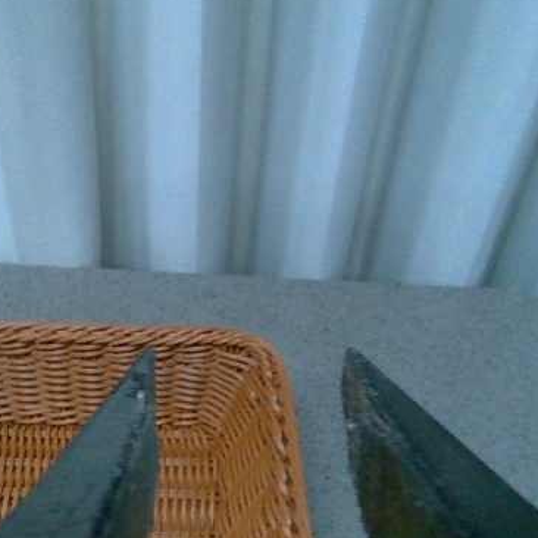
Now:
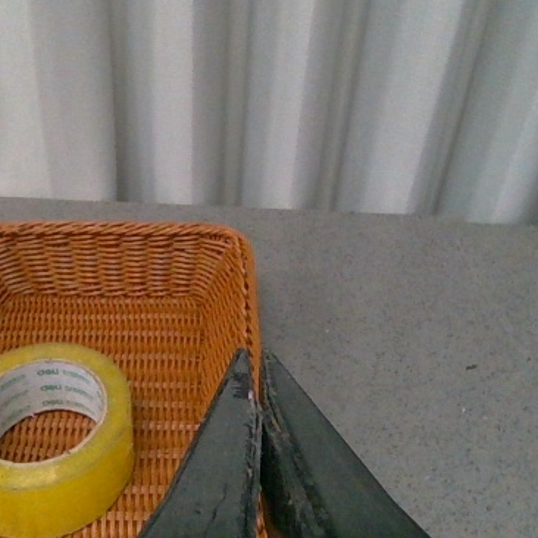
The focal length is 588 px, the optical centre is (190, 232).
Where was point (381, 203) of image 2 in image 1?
[434, 271]
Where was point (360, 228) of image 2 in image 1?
[411, 307]
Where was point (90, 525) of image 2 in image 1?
out of view
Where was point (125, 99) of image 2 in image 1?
[112, 142]
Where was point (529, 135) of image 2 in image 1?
out of view
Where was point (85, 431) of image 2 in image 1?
out of view
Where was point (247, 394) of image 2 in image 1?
on the gripper
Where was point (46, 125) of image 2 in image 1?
[9, 176]
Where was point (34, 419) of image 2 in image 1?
out of view
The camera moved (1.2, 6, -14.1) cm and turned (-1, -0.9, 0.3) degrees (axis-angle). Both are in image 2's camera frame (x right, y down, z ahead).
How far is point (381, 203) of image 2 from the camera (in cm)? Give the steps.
Match in image 1: (434, 271)
Lens distortion: small
With the camera's turn undone = (434, 271) rotated by (1, 0.9, -0.3) degrees = (445, 260)
Parallax in x = 445 − 381 = 64 px
Pixels from centre = 445 − 190 = 255 px
Depth = (focal length × move right − pixels from centre × move ahead) ÷ parallax = (588 × 1.2 − 255 × (-14.1)) ÷ 64 = (705.6 − (-3595.5)) ÷ 64 = 4301.1 ÷ 64 = 67.2 cm
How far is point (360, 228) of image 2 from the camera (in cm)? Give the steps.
Match in image 1: (411, 307)
Lens distortion: small
With the camera's turn undone = (411, 307) rotated by (1, 0.9, -0.3) degrees = (422, 296)
Parallax in y = 296 − 228 = 68 px
Pixels from centre = 296 − 232 = 64 px
Depth = (focal length × move down − pixels from centre × move ahead) ÷ parallax = (588 × 6 − 64 × (-14.1)) ÷ 68 = (3528 − (-902.4)) ÷ 68 = 4430.4 ÷ 68 = 65.2 cm
